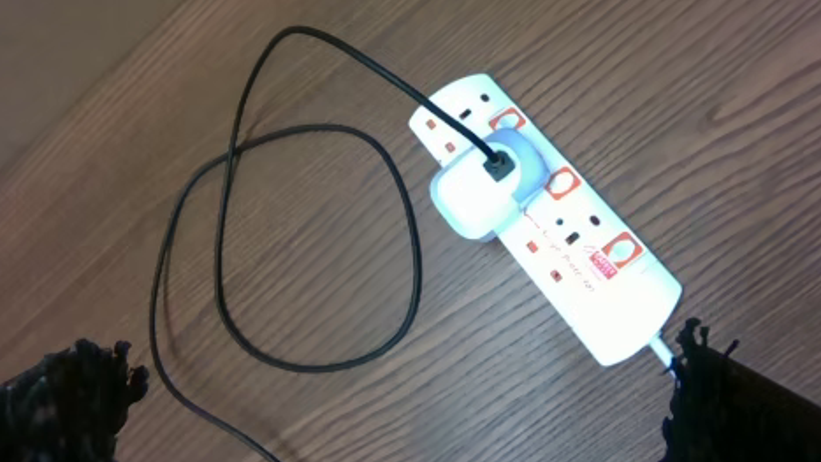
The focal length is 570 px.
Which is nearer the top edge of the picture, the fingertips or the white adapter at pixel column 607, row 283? the white adapter at pixel column 607, row 283
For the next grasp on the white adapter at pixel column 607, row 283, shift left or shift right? right
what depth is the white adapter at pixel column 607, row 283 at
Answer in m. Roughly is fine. 0.34 m
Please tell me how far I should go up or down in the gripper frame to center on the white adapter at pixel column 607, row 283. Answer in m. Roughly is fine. 0.13 m down
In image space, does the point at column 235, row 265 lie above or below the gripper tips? above
